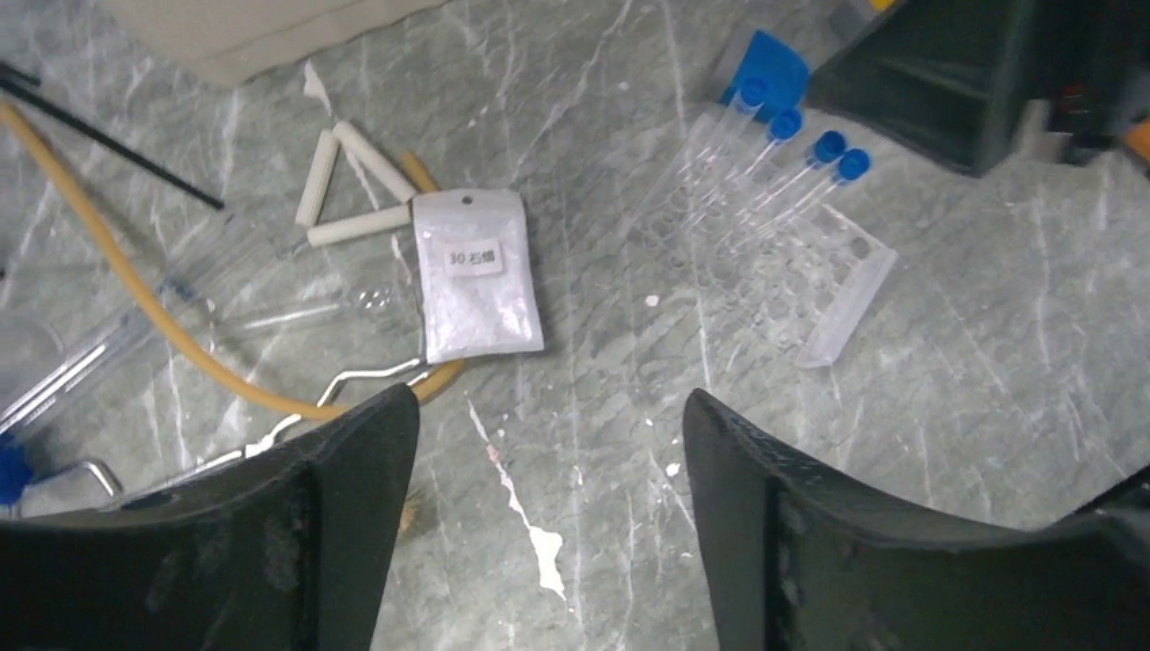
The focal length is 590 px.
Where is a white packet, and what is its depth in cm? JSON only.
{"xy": [480, 311], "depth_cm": 30.3}
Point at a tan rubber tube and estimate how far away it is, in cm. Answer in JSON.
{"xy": [250, 392], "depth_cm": 28.1}
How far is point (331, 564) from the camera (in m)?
0.097
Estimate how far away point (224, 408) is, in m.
0.303
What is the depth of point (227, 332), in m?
0.308
